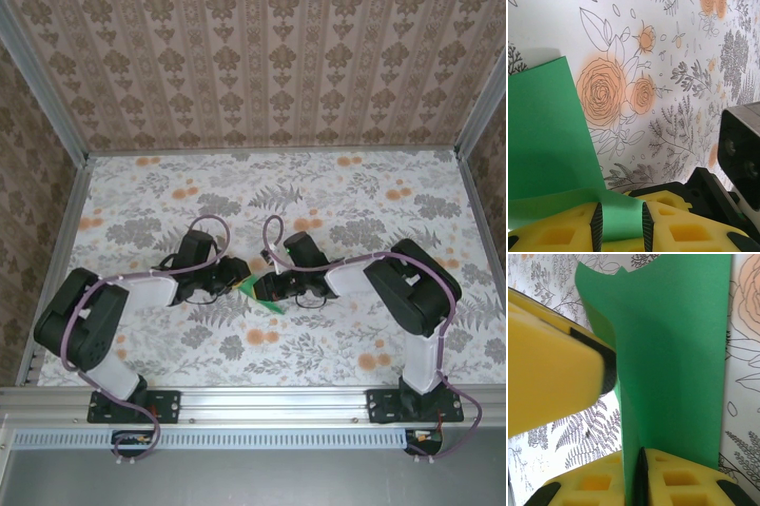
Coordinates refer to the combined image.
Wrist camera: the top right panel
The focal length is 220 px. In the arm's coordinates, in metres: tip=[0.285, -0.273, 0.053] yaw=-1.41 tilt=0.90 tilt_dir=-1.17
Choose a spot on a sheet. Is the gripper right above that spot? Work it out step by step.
Sheet: pixel (511, 143)
Spot straight below the gripper: (616, 208)
Offset right in the picture ≈ -0.027 m
Offset up in the picture ≈ 0.031 m
Picture right, in the arm's axes = (cos(yaw), sin(yaw)) = (cos(-1.41), sin(-1.41)) = (0.160, -0.987)
Picture up, in the arm's axes = (-sin(yaw), cos(yaw)) = (0.987, 0.160)
Move = offset right · picture right + offset up · picture up = -0.027 · (0.160, -0.987) + 0.031 · (0.987, 0.160) = (0.026, 0.032) m
New position = tip + move = (0.285, -0.273) + (0.026, 0.032) = (0.311, -0.241) m
Distance to move = √(0.026² + 0.032²) = 0.041 m
Lined up (within 0.02 m)? 0.041 ≥ 0.02, so no
